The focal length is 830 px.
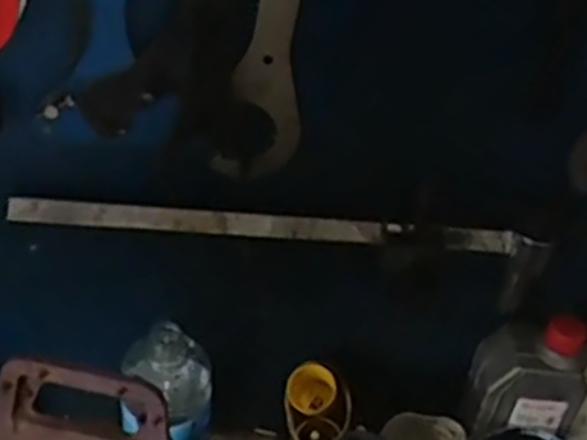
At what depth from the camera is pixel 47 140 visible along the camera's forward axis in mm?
563

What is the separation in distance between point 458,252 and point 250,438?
28.0cm

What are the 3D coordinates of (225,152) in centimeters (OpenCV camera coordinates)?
(-4.9, -4.8, 59.9)

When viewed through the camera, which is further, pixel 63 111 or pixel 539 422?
pixel 539 422

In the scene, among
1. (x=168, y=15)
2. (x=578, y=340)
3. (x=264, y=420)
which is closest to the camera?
(x=168, y=15)

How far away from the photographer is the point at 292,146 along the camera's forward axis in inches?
23.56

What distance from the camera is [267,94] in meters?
0.57

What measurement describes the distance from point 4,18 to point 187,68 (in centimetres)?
11.8

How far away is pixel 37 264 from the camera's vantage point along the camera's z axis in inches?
26.01

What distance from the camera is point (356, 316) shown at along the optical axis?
0.69 m

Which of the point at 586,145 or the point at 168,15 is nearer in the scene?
the point at 168,15

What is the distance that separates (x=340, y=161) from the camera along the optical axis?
2.030ft

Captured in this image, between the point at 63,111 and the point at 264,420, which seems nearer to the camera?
the point at 63,111

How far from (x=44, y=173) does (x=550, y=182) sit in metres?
0.36

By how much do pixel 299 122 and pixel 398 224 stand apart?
11.1 cm

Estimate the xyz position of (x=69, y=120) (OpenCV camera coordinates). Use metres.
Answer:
(-0.151, -0.067, 0.557)

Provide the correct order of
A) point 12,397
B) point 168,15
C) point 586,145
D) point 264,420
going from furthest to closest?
1. point 264,420
2. point 586,145
3. point 168,15
4. point 12,397

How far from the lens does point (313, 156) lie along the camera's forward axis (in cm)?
62.7

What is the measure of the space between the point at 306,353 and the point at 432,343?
110mm

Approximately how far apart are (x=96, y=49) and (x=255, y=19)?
104mm

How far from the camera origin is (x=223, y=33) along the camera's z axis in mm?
540

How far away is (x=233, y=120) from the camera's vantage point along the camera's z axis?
0.58m

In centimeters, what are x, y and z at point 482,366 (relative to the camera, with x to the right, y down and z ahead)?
(16.0, 12.4, 70.6)
